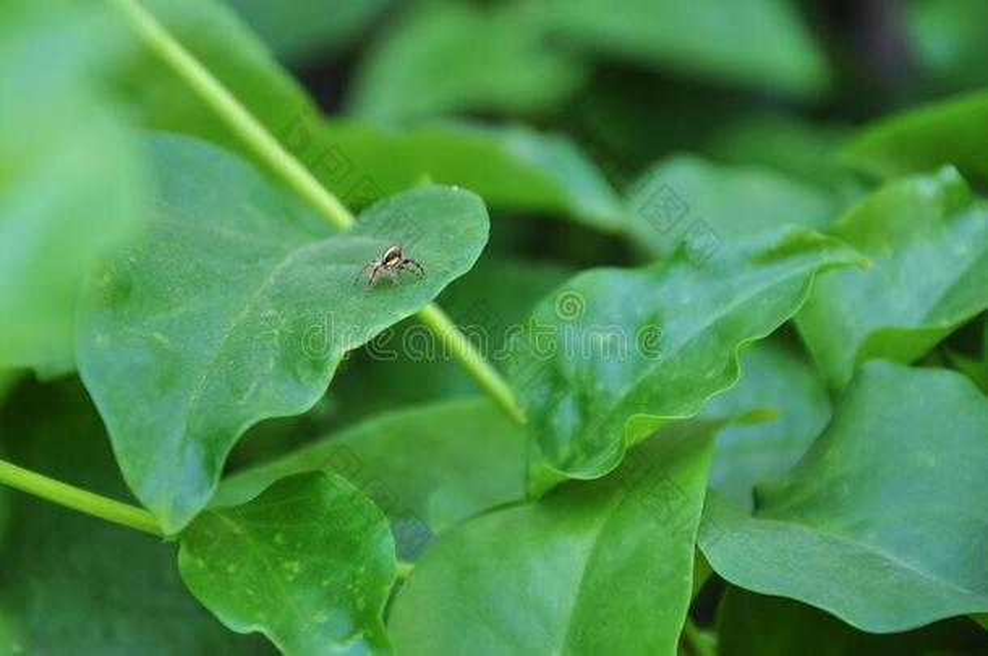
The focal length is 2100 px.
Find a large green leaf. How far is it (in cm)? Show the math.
Pixel: (243, 313)
Edge pixels: (104, 413), (460, 190)
Span in pixels = √((460 - 104)² + (413 - 190)²) = 420 px
Physical span ≈ 5.3 cm
Depth = focal length · physical span / span in pixels = 2100 · 5.3 / 420 = 26.5 cm
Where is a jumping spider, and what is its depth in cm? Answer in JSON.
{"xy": [391, 268], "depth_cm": 27.4}
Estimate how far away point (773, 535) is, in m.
0.277
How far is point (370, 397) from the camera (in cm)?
40.2
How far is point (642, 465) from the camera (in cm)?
28.4
